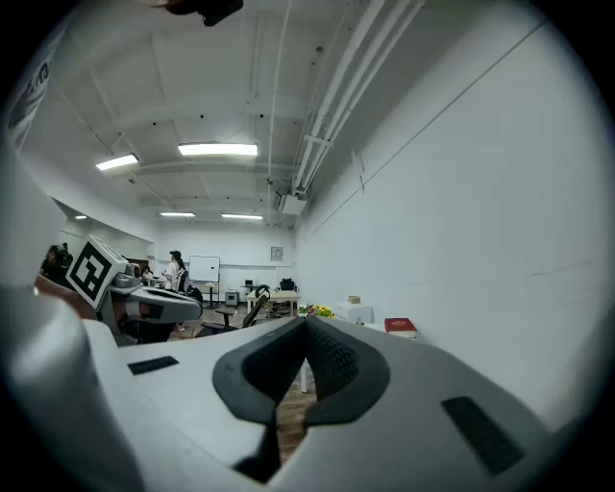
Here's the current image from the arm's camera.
1. The point at (238, 315) is how far from the point at (297, 159)?
[1] 2.65 meters
[2] 4.28 meters
[2]
2. The point at (257, 270) is how far from the point at (230, 215)?
[1] 1.41 meters
[2] 0.86 meters
[3] 2.32 meters
[3]
3. The point at (327, 276) is how far from the point at (320, 232)?
[1] 0.43 meters
[2] 0.95 meters
[2]
